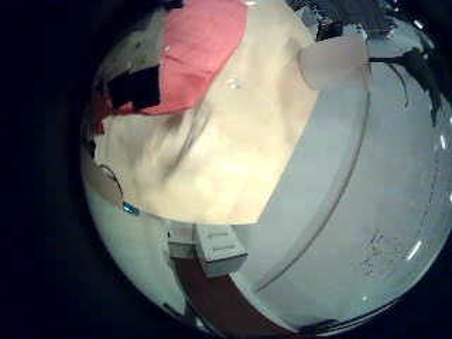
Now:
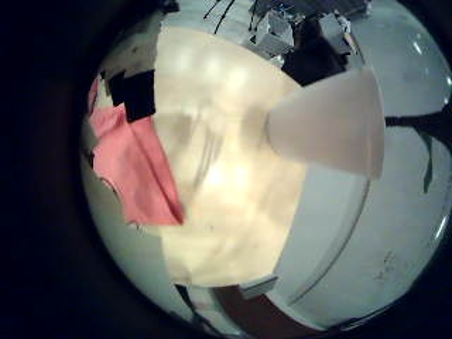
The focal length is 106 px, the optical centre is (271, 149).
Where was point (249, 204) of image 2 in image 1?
[274, 91]
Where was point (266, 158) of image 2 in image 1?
[293, 70]
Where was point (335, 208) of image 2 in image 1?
[322, 176]
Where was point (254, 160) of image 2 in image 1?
[287, 64]
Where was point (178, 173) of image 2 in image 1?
[241, 36]
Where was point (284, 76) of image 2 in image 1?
[312, 40]
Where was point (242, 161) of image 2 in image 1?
[280, 59]
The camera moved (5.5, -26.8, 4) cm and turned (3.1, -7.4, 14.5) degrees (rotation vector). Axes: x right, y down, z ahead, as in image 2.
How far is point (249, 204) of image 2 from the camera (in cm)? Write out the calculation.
Match in image 1: (274, 91)
Lens distortion: too large to triangulate
Depth by eye ~ 22.7 cm
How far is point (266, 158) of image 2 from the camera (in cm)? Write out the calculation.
Match in image 1: (293, 70)
Lens distortion: too large to triangulate
Depth by eye ~ 24.4 cm
